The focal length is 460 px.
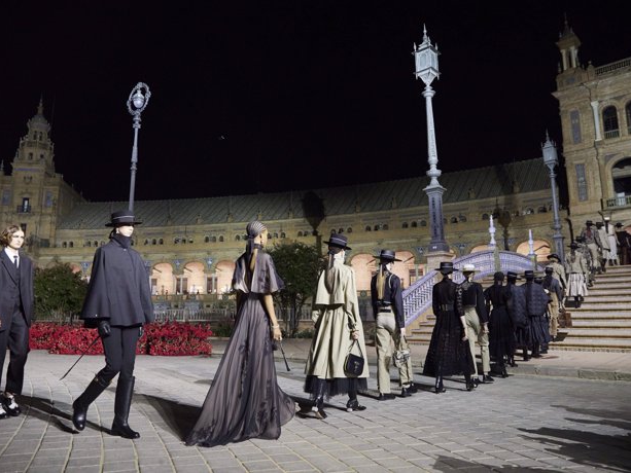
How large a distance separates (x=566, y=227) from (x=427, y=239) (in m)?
12.5

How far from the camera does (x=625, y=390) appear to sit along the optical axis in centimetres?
712

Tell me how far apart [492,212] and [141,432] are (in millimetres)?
45155

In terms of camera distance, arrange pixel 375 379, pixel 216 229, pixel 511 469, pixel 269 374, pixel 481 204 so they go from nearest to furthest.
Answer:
pixel 511 469 < pixel 269 374 < pixel 375 379 < pixel 481 204 < pixel 216 229

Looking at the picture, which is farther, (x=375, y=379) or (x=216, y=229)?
(x=216, y=229)

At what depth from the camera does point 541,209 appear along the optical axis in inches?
1678

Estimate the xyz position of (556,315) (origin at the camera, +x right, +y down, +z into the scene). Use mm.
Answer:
(6589, 2156, 12799)

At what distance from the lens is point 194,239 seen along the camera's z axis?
5694 cm

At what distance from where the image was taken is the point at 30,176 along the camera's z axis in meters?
58.7

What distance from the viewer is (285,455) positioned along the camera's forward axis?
3.75 meters

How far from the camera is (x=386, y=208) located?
172 feet

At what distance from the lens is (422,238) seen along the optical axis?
4639 centimetres

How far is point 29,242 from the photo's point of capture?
177 ft

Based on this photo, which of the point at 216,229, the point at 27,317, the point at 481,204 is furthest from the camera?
the point at 216,229

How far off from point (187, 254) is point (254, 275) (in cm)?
5194

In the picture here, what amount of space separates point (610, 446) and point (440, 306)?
3737 mm

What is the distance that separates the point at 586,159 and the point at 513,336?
1283 inches

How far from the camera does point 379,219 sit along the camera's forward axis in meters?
51.7

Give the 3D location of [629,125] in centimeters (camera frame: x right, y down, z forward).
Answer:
(2334, -823, 3493)

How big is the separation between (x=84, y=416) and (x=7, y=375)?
1.49 meters

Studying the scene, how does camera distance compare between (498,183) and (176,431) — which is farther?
(498,183)

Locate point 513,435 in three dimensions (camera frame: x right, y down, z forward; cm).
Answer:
(187, 188, 441)

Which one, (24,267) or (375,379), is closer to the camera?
(24,267)
